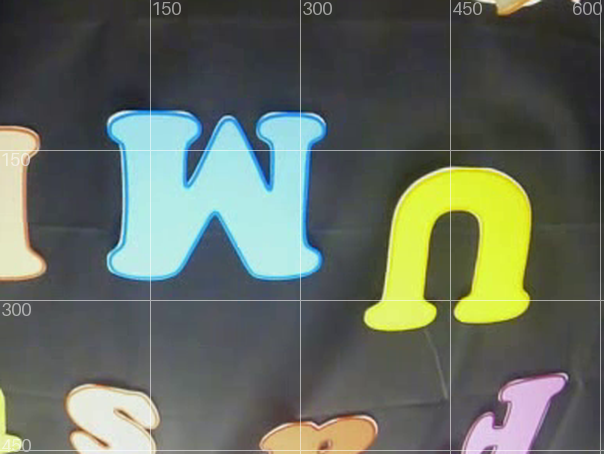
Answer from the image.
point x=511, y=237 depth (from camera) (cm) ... 83.8
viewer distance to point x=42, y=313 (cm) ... 75.0
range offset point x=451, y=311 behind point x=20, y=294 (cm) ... 11.4
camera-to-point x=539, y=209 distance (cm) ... 83.9
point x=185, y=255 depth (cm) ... 75.9
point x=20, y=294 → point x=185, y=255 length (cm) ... 29.6
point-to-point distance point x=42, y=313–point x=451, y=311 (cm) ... 70.0
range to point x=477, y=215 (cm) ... 81.8
